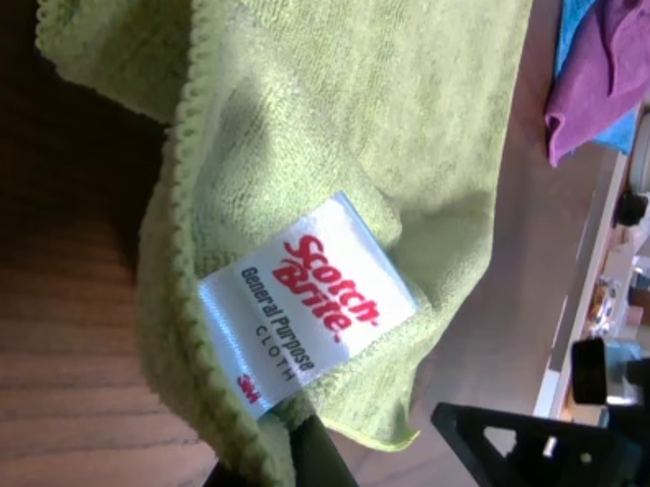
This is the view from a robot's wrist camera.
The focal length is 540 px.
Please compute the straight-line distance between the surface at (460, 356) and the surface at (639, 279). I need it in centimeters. That's roughly 147.2 centimeters.
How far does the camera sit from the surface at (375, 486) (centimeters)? Estimated at 32.4 centimeters.
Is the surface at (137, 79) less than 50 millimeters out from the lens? No.
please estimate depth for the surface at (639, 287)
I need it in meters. That's 1.728 meters.
